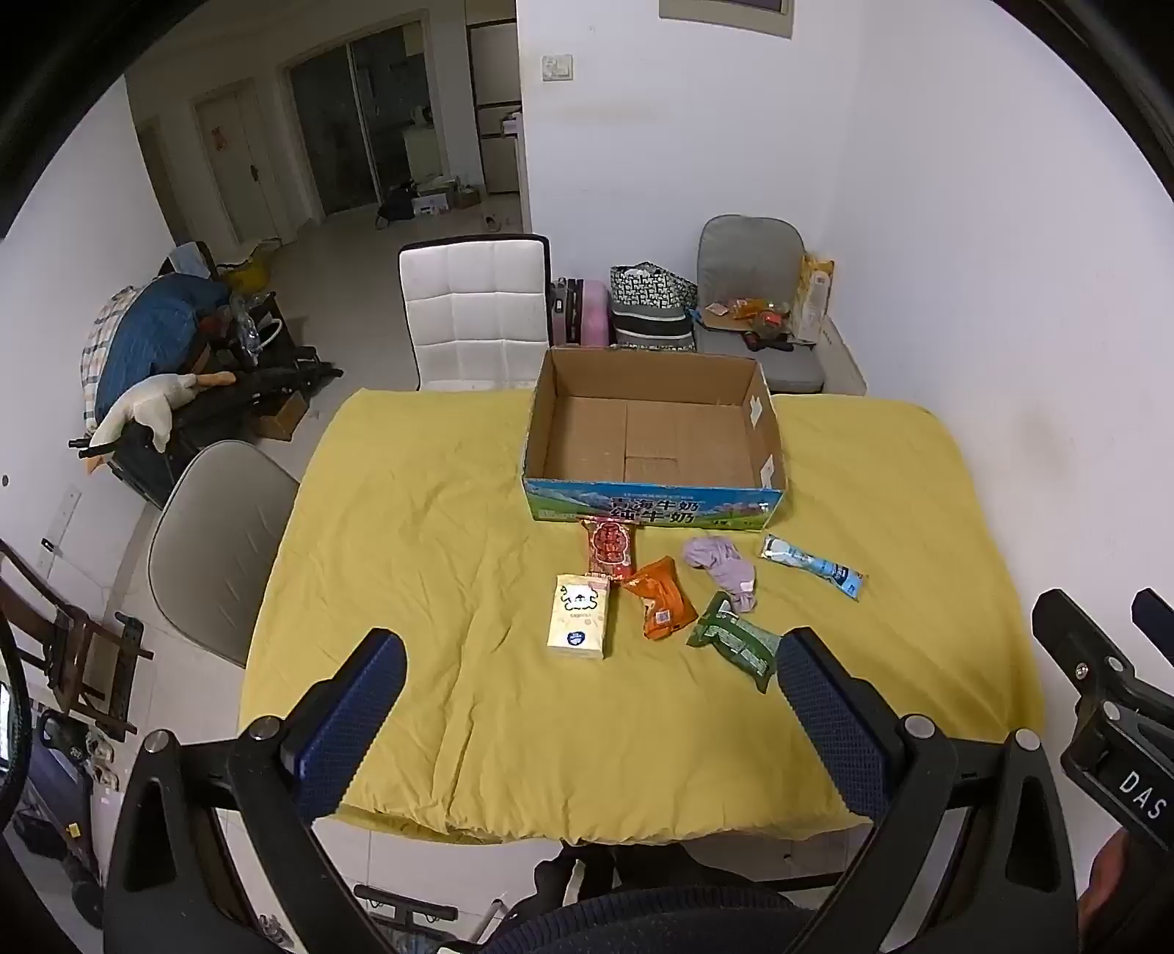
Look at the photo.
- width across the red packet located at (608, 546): 6 centimetres
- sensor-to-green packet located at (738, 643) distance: 51 centimetres
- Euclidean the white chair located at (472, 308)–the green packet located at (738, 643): 103 centimetres
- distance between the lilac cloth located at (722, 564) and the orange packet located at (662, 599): 10 centimetres
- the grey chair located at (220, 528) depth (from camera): 62 centimetres
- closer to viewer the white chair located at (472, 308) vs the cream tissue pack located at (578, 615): The cream tissue pack
